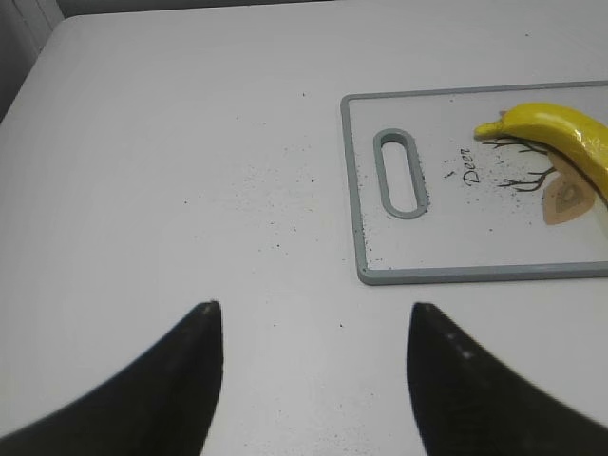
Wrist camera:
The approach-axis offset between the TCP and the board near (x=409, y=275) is 0.22m.
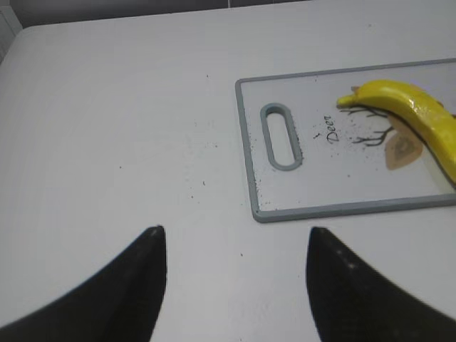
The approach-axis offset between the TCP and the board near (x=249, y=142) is 0.32m.
